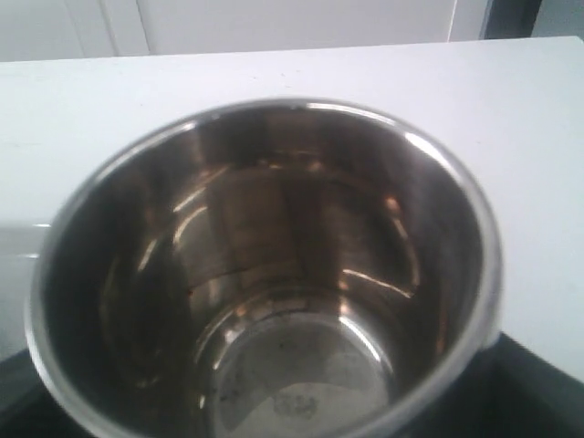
Range to the spot at 562,210?
[1] 22.7 cm
[2] 47.2 cm
[3] 204.3 cm
[4] 98.2 cm
1
Distance from camera: which is greater, the spot at 510,229 or the spot at 134,127?
[1] the spot at 134,127
[2] the spot at 510,229
1
Tell me if the spot at 102,79 is beyond 80 cm from the camera.
[1] No
[2] Yes
1
How far away does the spot at 316,81 sit from the point where this was shot?
[1] 106.7 cm
[2] 185.7 cm
[3] 35.2 cm
[4] 61.3 cm
3
How far apart, point to point, are the spot at 539,67 and the spot at 316,81?
[1] 26.5 cm
[2] 16.9 cm
[3] 6.9 cm
[4] 10.8 cm
2
Estimate the distance between the camera and the spot at 539,67.
[1] 34.4 cm
[2] 17.8 cm
[3] 66.6 cm
1
Depth to the spot at 255,16, please.
[1] 39.1 cm
[2] 75.3 cm
2
What is the true 3D distance from the spot at 562,210 to the spot at 102,79?
[1] 34.6 cm
[2] 8.3 cm
[3] 13.3 cm
[4] 21.5 cm
1
